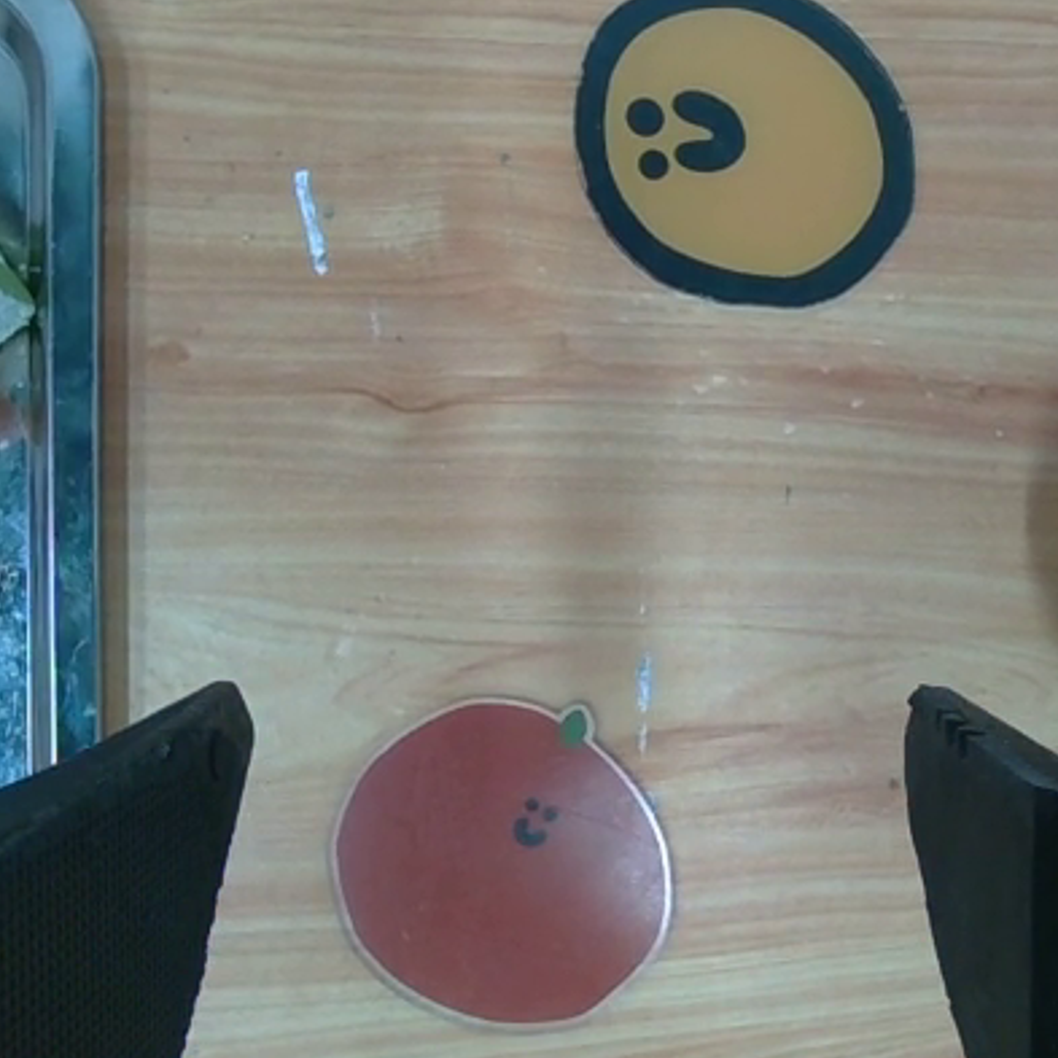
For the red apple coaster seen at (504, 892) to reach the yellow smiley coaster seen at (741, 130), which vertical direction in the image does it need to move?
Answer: Up.
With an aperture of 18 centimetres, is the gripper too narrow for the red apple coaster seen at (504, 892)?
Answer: Nope.
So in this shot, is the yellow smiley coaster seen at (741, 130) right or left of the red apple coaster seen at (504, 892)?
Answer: Right.
